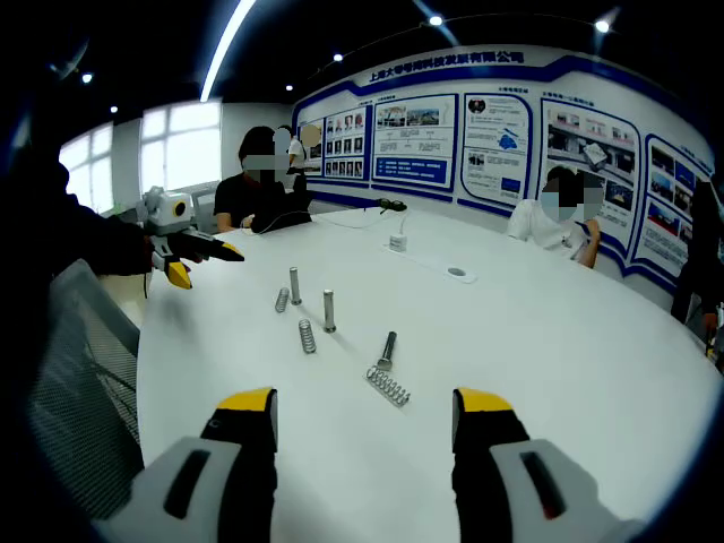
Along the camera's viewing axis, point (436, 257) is 57.1 centimeters out.
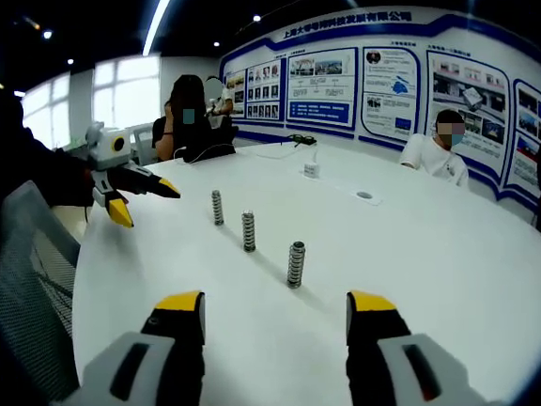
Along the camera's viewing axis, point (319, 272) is 22.7 centimeters out.
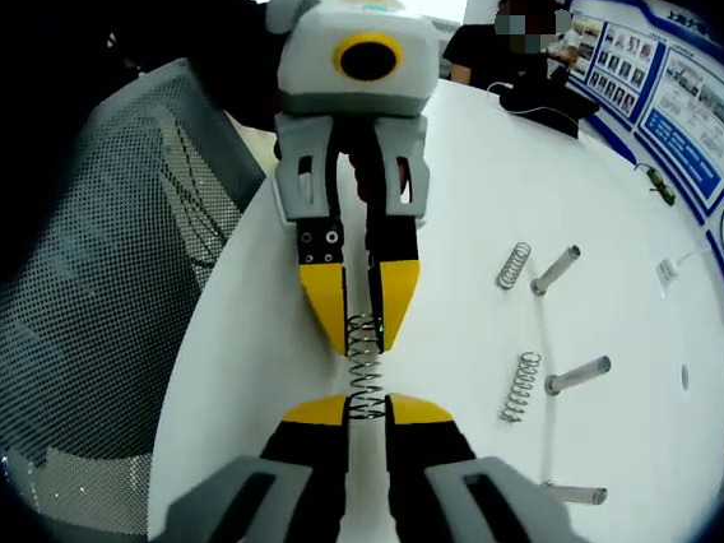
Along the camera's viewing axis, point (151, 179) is 15.4 centimeters out.
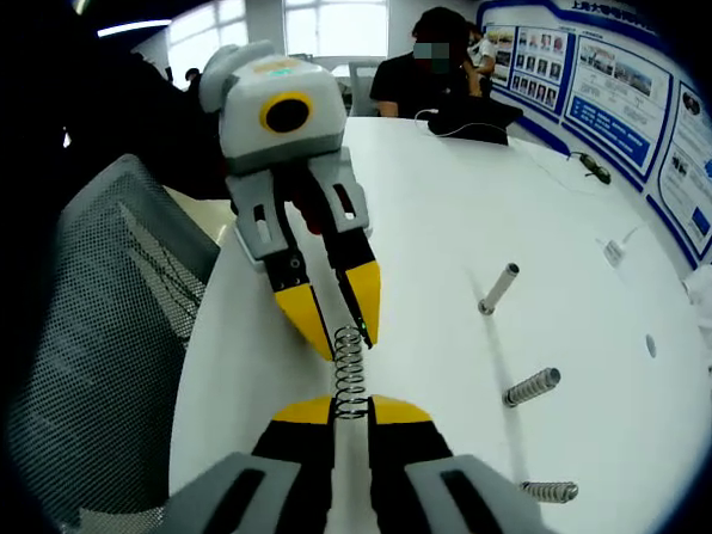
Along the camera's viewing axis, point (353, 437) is 14.2 centimeters out.
